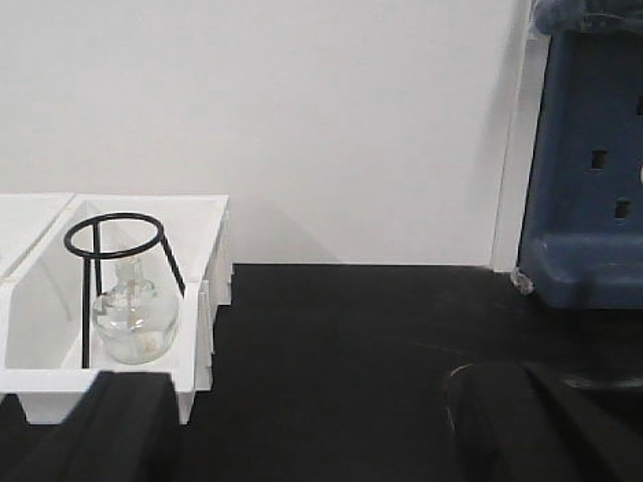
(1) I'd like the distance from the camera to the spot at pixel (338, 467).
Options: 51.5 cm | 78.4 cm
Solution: 51.5 cm
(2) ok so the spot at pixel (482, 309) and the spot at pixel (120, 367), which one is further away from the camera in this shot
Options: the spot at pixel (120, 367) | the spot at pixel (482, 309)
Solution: the spot at pixel (482, 309)
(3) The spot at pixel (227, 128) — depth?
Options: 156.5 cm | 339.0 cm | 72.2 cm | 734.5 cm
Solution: 72.2 cm
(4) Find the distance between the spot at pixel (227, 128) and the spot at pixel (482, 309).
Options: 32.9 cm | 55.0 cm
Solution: 32.9 cm
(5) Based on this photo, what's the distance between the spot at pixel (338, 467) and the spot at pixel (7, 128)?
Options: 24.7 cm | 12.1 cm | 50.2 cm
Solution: 50.2 cm
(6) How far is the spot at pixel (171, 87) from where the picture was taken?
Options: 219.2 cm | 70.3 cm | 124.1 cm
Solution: 70.3 cm
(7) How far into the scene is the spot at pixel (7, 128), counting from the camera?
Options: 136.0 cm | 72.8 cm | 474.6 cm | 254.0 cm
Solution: 72.8 cm
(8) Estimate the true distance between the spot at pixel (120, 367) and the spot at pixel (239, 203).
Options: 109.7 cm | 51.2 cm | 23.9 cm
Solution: 23.9 cm
